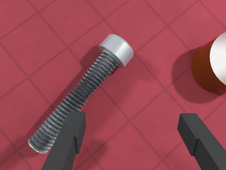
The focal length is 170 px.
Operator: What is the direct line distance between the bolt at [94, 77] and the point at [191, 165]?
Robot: 127mm
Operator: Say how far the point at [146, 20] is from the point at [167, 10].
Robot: 27mm
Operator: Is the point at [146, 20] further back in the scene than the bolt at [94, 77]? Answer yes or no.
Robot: yes
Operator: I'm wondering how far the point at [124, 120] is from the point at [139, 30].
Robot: 95mm
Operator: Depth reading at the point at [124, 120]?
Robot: 164mm
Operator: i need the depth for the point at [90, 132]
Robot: 161mm
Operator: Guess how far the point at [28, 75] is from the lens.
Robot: 165mm
